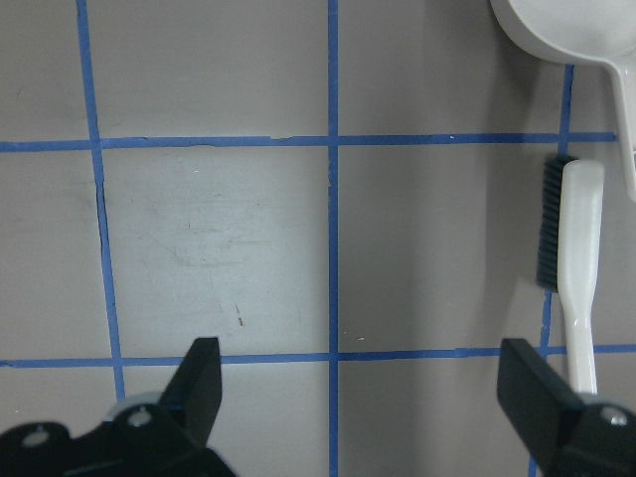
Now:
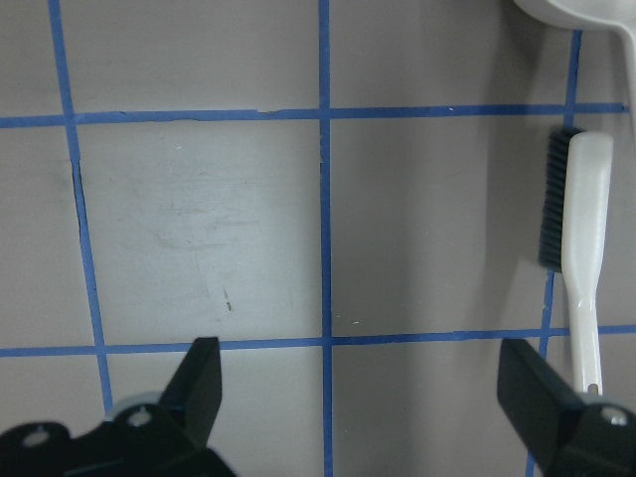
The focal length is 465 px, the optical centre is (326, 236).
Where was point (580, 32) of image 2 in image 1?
[573, 66]
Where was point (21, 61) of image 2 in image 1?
[53, 90]
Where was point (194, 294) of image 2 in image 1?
[207, 310]
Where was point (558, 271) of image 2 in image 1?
[555, 291]
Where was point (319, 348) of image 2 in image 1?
[326, 363]
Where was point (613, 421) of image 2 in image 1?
on the gripper
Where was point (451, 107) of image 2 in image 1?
[452, 136]
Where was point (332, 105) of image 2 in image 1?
[340, 133]
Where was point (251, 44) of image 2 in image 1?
[266, 76]
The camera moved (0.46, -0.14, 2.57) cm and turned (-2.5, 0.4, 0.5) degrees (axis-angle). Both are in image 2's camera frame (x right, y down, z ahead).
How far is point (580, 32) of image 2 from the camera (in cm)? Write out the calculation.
In image 1: (573, 66)
Lens distortion: small
Without the rotation = (573, 66) rotated by (2.5, -0.4, -0.5) degrees = (571, 41)
Disparity in x = 571 - 580 = -9 px, too small to triangulate
Estimated depth ≈ 43.6 cm
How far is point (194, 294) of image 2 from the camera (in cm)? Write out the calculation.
In image 1: (207, 310)
Lens distortion: small
Without the rotation = (207, 310) rotated by (2.5, -0.4, -0.5) degrees = (205, 290)
Disparity in x = 205 - 194 = 11 px
Pixels from centre = 205 - 326 = -121 px
Depth = (focal length · move right - pixels from centre · move ahead) / disparity = (465 · 0.46 - (-121) · 2.57) / 11 = (213.9 - (-310.97)) / 11 = 524.87 / 11 = 47.7 cm
